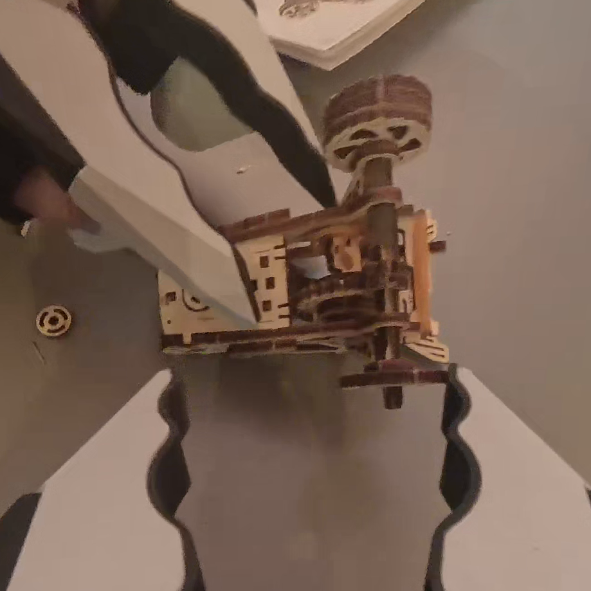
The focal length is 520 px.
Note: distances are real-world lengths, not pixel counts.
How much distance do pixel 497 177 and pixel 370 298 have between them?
0.453ft

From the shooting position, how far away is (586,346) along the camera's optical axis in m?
0.22

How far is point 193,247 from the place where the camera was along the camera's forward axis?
0.527ft

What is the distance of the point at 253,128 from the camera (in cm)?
20.7

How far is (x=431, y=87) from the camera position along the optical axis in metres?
0.29

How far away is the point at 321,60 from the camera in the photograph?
0.814 ft

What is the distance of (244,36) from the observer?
7.63 inches

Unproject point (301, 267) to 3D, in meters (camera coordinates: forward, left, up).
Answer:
(0.183, -0.002, 0.007)

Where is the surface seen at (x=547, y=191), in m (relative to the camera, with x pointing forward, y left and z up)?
(0.261, -0.120, 0.046)

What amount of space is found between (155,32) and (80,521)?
0.16 meters

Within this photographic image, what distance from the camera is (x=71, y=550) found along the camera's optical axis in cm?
7.2

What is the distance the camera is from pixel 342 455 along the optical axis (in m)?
0.19

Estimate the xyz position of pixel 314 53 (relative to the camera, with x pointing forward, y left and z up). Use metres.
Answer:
(0.248, -0.009, 0.096)

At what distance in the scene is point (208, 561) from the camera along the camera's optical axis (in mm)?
169
